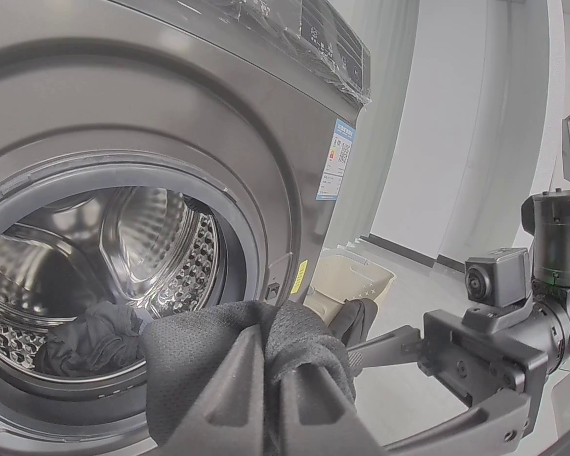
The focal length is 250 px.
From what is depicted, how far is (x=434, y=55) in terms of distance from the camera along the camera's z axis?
185.1 centimetres

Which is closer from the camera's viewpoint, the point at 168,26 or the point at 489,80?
the point at 168,26

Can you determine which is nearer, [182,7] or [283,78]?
[182,7]

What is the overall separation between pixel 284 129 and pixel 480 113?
250.9 cm

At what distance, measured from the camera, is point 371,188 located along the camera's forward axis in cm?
219.9

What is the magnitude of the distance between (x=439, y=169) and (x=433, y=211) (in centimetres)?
38.9

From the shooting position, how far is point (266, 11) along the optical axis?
0.165m

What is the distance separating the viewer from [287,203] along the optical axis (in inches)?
12.39

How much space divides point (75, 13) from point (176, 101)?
0.092m

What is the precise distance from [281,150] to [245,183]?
0.055 m

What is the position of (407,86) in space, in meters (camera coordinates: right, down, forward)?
(1.186, -1.297, 2.071)

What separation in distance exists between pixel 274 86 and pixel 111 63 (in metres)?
0.144

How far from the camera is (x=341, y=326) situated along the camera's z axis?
608mm

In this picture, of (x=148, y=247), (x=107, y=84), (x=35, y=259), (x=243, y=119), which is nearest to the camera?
(x=107, y=84)

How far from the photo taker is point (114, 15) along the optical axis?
9.8 centimetres

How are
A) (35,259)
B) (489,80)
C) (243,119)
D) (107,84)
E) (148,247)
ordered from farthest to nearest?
(489,80)
(148,247)
(35,259)
(243,119)
(107,84)

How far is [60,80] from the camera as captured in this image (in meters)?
0.100

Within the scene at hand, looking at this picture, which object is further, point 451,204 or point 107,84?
point 451,204

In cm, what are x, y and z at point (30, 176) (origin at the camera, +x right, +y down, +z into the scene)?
(-15.1, -2.6, 10.6)

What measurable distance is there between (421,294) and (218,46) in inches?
73.87

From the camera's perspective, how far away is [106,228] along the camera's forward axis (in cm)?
41.4

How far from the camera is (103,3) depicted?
0.293 feet

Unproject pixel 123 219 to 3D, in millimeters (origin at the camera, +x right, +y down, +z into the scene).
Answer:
(-312, -11, 438)
